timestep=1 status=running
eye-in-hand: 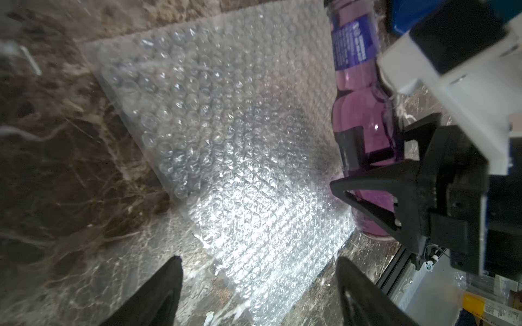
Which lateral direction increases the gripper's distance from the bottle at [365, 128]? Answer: left
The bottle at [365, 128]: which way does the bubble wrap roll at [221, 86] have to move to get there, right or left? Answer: right
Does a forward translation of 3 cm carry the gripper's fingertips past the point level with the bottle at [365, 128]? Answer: no
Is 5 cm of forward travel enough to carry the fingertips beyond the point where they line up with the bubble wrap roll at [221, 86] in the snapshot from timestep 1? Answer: no
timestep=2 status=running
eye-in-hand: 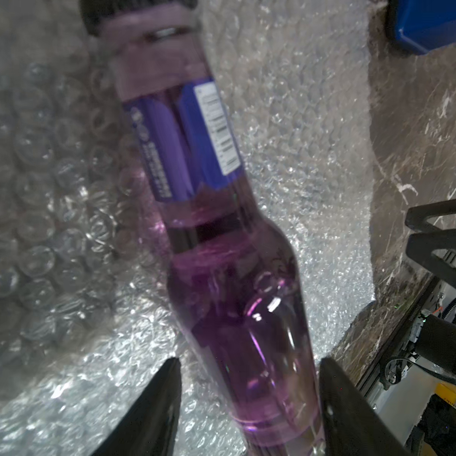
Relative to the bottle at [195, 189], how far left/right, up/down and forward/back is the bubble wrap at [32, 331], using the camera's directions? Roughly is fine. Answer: 6 cm to the left; 4 cm down; 2 cm forward
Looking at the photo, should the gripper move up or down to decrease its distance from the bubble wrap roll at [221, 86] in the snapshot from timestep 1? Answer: up
